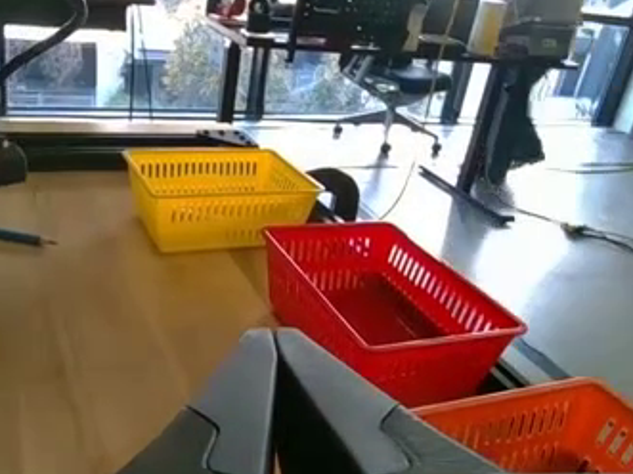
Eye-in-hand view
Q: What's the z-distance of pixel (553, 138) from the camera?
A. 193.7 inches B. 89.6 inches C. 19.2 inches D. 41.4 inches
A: A
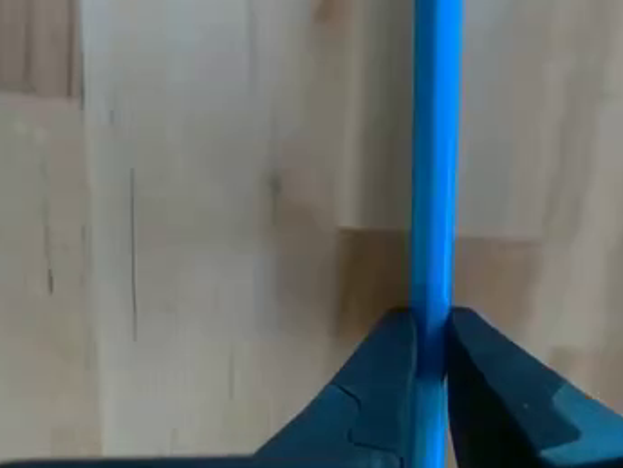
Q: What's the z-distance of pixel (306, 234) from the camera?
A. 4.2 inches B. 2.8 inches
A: A
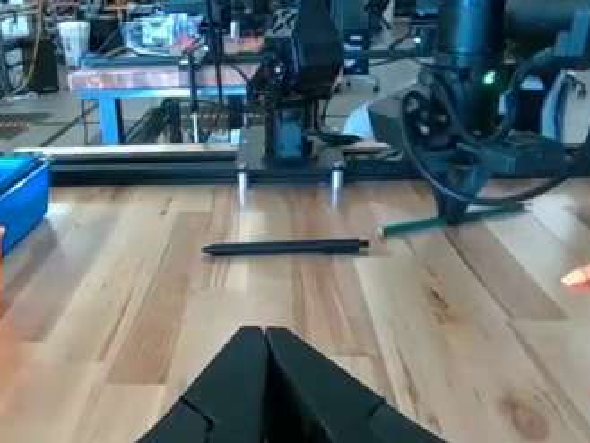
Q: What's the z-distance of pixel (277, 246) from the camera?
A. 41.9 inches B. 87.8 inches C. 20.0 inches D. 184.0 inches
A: C
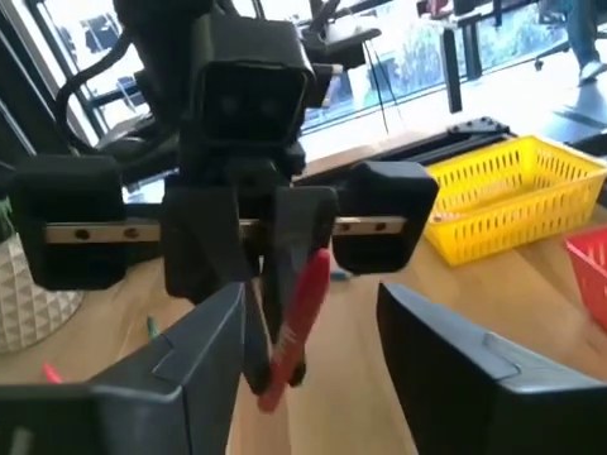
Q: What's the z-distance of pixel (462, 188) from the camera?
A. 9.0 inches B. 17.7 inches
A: B
